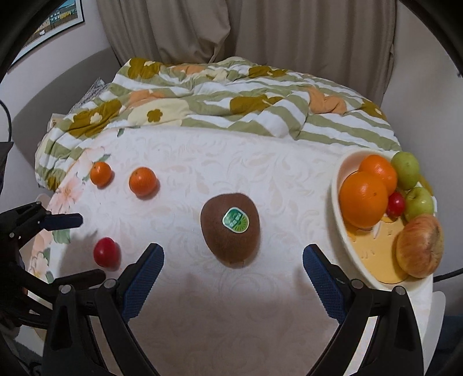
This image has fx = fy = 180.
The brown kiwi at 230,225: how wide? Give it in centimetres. 4.9 cm
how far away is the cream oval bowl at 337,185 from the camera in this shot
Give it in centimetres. 16.3 cm
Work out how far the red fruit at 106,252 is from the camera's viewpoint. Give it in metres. 0.148 m
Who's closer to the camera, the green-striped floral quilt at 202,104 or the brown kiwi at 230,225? the brown kiwi
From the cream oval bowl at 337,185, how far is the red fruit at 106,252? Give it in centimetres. 25.4 cm
